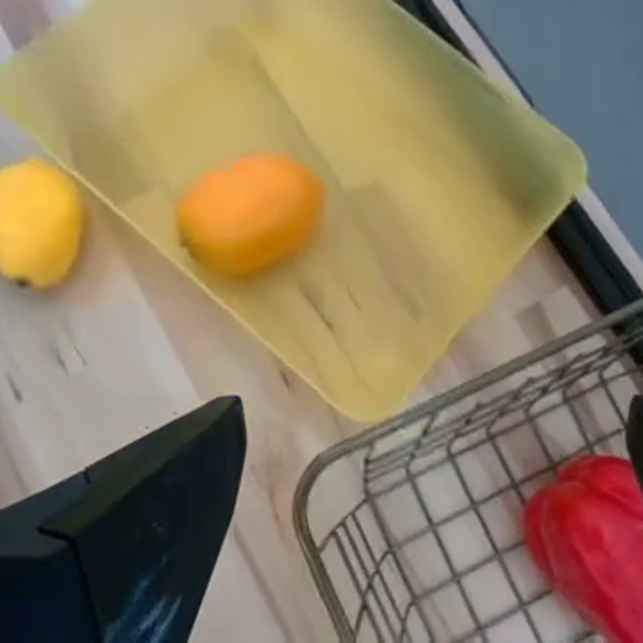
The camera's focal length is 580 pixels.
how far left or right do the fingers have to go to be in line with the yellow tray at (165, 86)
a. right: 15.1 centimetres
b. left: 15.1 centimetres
b. left: 15.1 centimetres
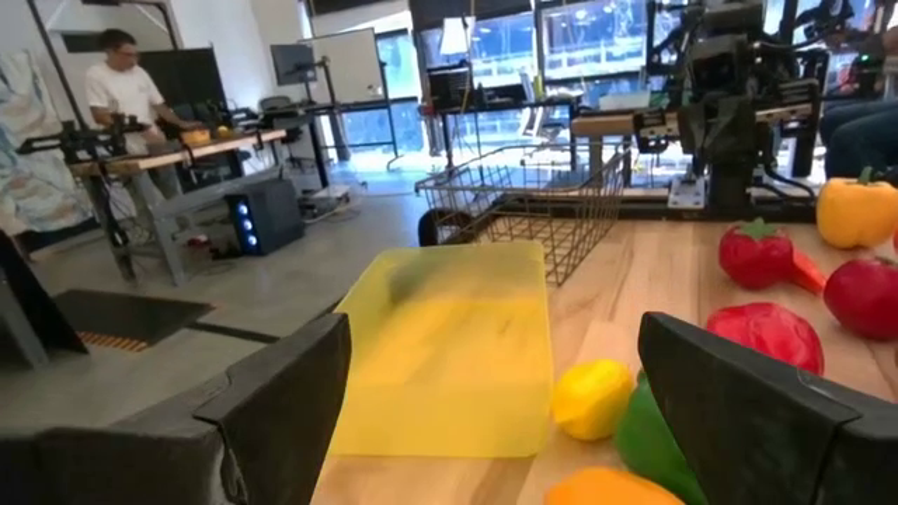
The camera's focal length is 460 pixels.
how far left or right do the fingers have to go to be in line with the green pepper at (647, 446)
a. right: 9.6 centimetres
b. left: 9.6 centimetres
a. right: 9.6 centimetres
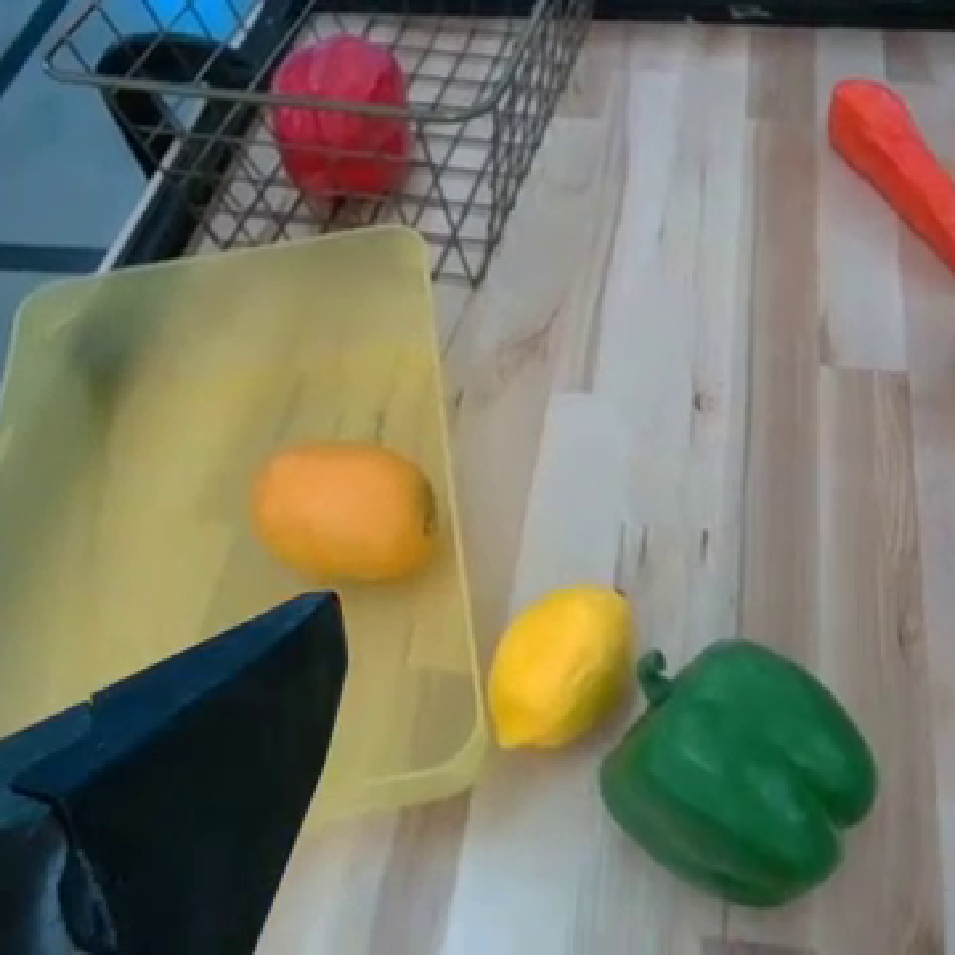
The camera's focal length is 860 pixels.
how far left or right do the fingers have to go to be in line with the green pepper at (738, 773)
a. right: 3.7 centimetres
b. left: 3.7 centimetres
a. right: 3.7 centimetres
